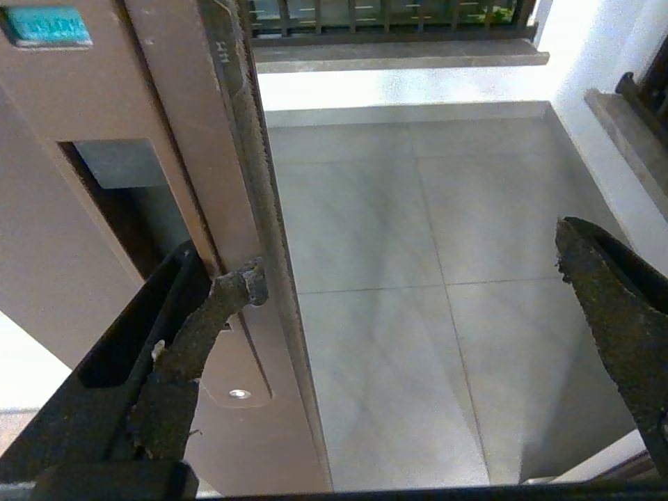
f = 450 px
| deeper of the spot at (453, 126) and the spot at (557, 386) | The spot at (453, 126). |
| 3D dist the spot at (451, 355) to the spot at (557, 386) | 0.238 metres. |
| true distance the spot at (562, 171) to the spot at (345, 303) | 0.767 metres. |
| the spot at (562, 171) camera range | 1.290 metres. |
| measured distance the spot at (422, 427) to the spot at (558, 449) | 0.282 metres. |
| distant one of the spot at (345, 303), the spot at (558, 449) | The spot at (345, 303). |
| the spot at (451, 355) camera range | 1.014 metres. |
